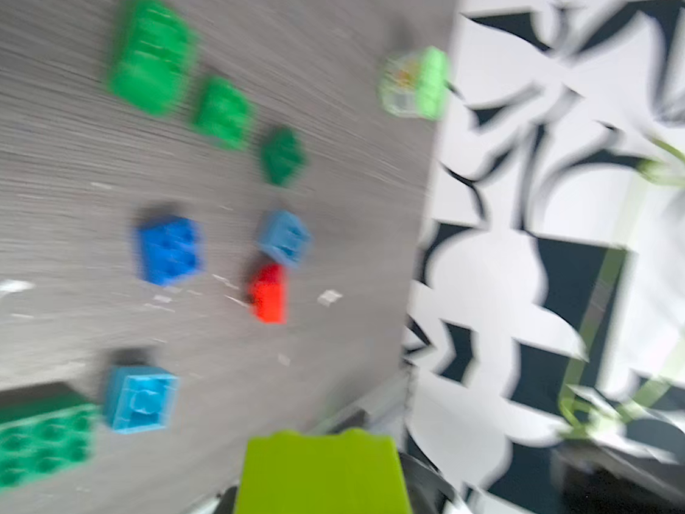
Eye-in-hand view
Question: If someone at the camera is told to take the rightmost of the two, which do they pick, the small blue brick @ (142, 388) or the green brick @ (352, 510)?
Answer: the green brick

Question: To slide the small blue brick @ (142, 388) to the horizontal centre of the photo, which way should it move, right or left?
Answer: right

